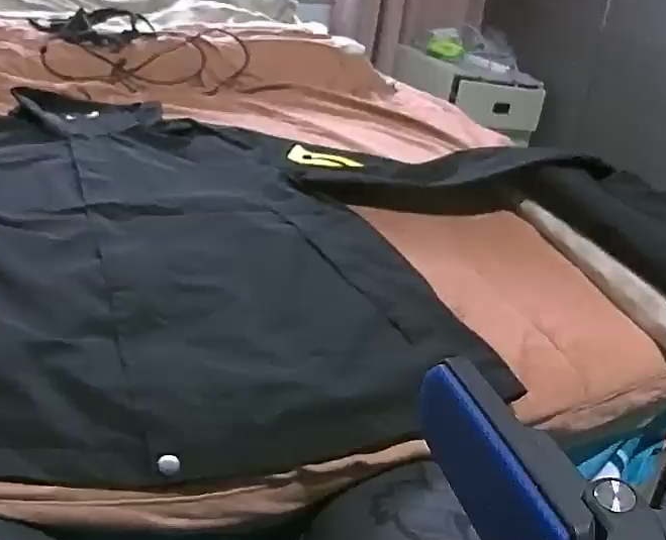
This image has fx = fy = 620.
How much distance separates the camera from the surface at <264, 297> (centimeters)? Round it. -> 55
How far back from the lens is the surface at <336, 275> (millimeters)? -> 614
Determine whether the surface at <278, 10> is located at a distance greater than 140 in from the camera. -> Nope
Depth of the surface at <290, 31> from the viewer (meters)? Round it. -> 1.34
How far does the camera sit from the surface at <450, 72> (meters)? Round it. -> 1.93
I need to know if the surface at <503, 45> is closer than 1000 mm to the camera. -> Nope
